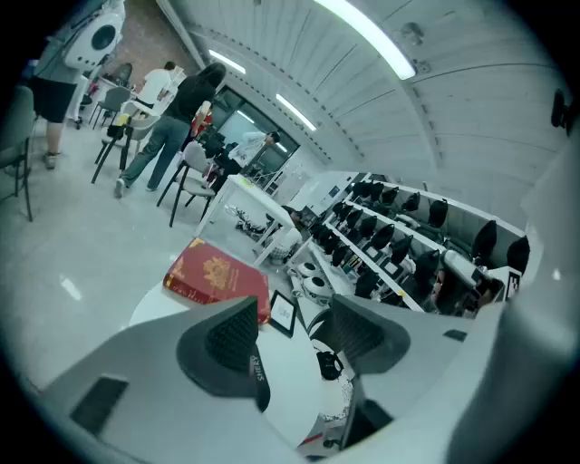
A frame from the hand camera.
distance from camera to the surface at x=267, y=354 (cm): 27.1
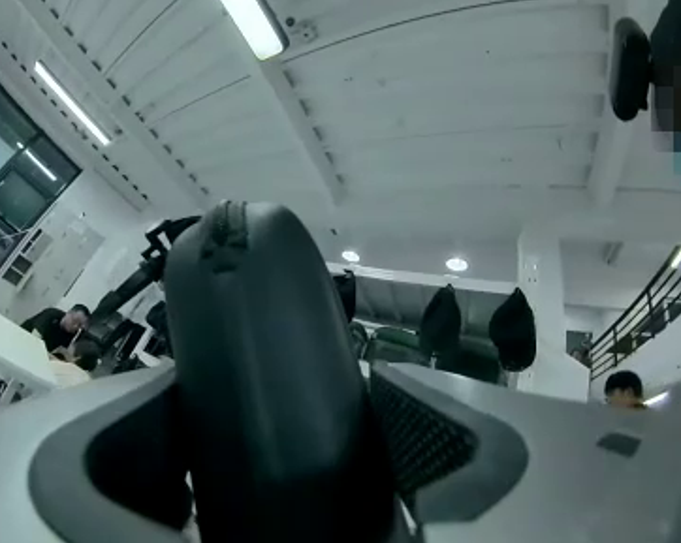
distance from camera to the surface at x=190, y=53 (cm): 151.4
